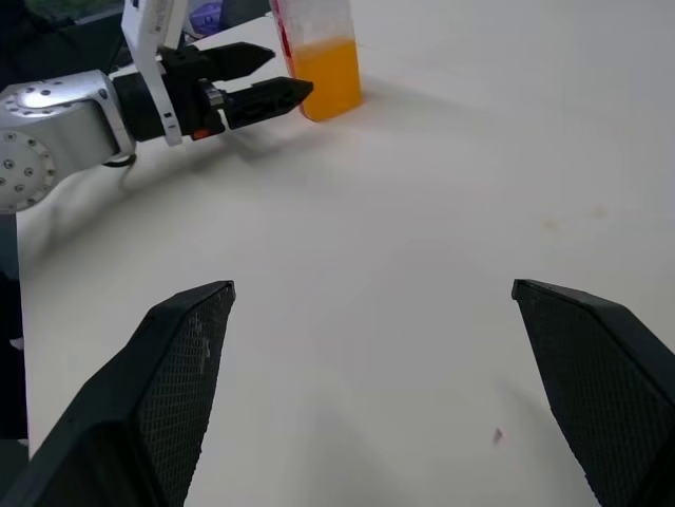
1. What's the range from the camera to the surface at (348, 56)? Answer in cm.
Approx. 34.1 centimeters.
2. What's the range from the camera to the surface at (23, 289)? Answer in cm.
Approx. 27.9 centimeters.
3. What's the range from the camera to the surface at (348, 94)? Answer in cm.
Approx. 36.1 centimeters.
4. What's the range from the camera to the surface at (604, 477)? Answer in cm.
Approx. 6.8 centimeters.
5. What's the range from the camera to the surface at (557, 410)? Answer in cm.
Approx. 8.3 centimeters.
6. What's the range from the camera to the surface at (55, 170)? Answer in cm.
Approx. 28.6 centimeters.
